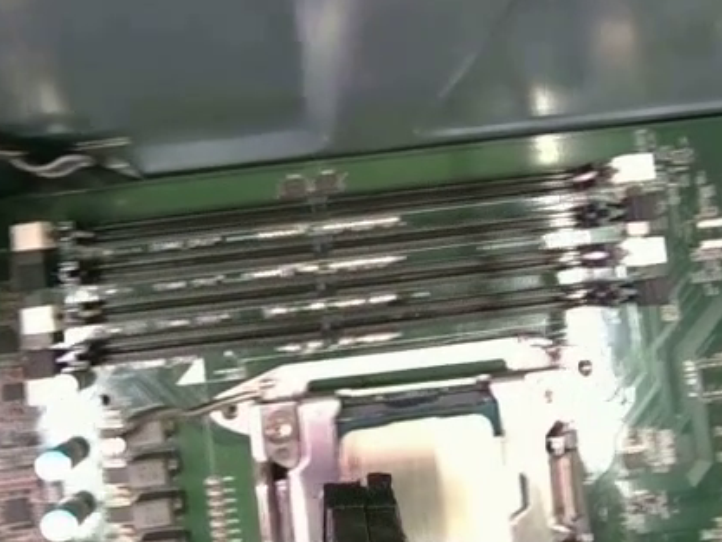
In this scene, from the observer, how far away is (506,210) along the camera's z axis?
0.601ft

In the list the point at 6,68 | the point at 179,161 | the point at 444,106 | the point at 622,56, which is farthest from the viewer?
the point at 179,161

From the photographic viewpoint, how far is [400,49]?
4.26 inches

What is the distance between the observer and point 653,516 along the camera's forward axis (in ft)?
0.619

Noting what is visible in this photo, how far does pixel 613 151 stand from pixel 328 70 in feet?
0.339

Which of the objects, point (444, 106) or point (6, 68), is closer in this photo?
point (6, 68)

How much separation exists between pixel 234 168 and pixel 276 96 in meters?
0.055

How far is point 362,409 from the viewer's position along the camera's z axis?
178 millimetres

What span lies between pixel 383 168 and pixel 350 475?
0.079m

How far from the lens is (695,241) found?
190 millimetres

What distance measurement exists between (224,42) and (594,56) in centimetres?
6.7

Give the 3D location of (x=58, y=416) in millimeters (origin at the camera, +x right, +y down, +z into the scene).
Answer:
(-79, 38, 176)

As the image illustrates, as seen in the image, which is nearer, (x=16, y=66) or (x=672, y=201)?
(x=16, y=66)

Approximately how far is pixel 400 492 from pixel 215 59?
0.386ft

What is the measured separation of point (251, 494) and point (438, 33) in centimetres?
12.8

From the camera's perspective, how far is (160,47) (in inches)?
3.83

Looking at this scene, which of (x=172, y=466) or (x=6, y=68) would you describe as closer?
(x=6, y=68)

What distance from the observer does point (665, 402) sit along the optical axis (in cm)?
18.9

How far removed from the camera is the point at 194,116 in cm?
13.8

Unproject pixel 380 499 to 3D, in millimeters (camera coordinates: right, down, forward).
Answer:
(4, 48, 147)

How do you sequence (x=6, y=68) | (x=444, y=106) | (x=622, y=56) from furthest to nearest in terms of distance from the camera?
(x=444, y=106)
(x=622, y=56)
(x=6, y=68)

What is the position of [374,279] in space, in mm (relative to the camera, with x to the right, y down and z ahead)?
(3, 2, 181)

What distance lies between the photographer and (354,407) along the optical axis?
178 millimetres
